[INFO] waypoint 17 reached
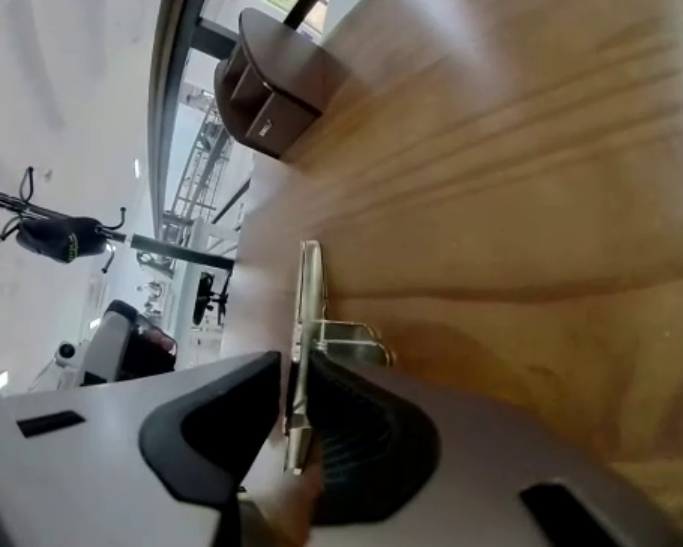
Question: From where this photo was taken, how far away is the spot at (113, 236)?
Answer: 48.9 cm

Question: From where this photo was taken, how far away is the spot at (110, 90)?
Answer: 229.3 cm

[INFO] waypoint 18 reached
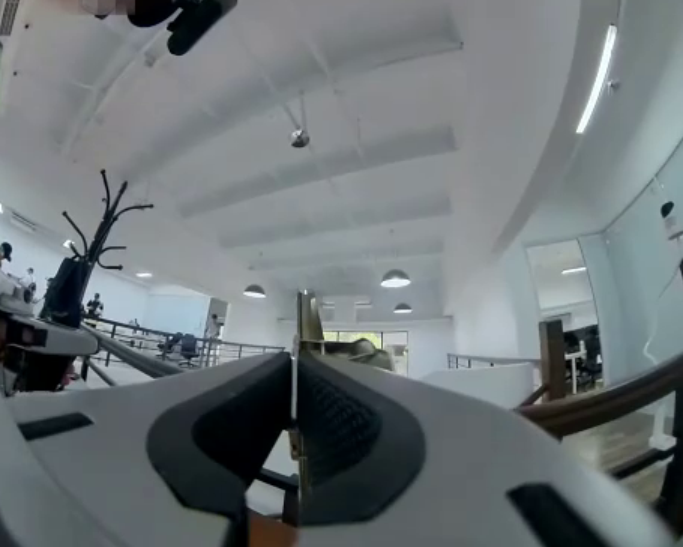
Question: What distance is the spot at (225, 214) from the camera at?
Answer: 448.0 cm

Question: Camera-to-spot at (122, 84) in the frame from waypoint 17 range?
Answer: 248.9 cm

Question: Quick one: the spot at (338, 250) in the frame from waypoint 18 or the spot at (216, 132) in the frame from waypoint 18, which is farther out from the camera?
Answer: the spot at (338, 250) in the frame from waypoint 18

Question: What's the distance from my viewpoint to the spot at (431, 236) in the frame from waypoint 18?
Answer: 517.9 cm

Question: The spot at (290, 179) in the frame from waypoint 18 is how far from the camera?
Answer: 361.6 cm

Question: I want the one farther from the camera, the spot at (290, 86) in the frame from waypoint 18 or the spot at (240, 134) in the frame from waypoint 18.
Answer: the spot at (240, 134) in the frame from waypoint 18

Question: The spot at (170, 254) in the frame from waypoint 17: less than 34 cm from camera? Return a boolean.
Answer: false

